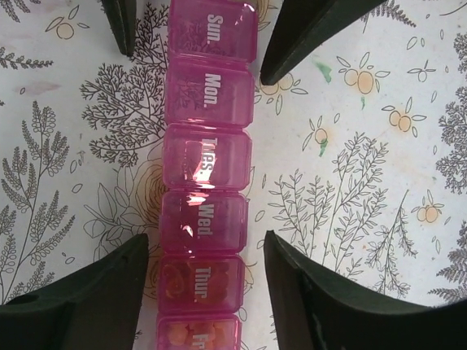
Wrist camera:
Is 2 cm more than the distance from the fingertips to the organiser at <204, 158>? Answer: No.
